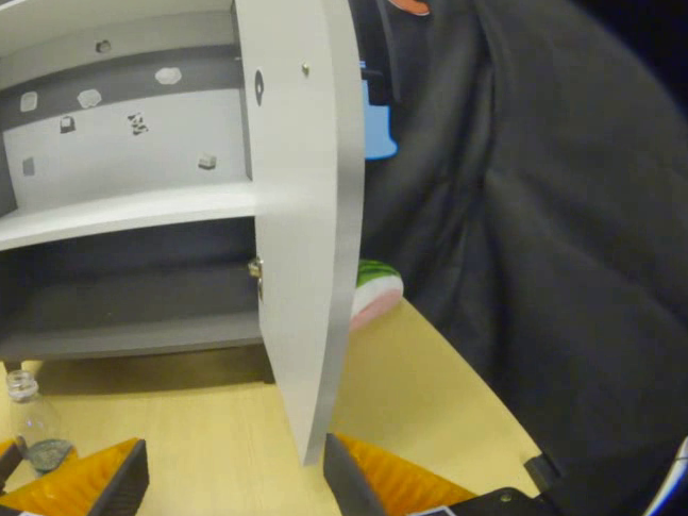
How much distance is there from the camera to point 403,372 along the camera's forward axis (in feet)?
1.985

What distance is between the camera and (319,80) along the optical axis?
0.165 meters

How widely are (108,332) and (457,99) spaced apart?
1.031 metres

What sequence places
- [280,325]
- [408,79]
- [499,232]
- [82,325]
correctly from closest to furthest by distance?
1. [280,325]
2. [82,325]
3. [408,79]
4. [499,232]

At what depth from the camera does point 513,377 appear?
100.8 cm

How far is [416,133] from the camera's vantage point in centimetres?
83.5

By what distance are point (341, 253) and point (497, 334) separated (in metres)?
1.048

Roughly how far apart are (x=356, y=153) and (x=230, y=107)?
536 mm

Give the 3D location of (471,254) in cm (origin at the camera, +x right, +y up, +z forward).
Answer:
(42.1, 2.4, 105.5)

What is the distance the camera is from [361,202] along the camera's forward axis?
0.182 metres

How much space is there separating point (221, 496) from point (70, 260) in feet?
1.978

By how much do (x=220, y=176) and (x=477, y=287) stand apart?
87.1 centimetres

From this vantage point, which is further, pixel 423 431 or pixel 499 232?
pixel 499 232

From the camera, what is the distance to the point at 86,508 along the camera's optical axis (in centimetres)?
5.2

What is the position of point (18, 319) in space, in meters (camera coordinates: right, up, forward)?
(-0.605, -0.115, 0.411)

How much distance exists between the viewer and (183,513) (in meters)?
0.280

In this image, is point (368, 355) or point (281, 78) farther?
point (368, 355)

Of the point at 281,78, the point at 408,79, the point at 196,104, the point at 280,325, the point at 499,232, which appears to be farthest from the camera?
the point at 499,232

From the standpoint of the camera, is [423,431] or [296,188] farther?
[423,431]

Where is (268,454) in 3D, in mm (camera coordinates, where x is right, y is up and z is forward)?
(-88, -315, 399)

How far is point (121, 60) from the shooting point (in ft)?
1.474

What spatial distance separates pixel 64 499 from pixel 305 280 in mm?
212

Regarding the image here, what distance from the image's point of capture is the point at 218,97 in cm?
56.2
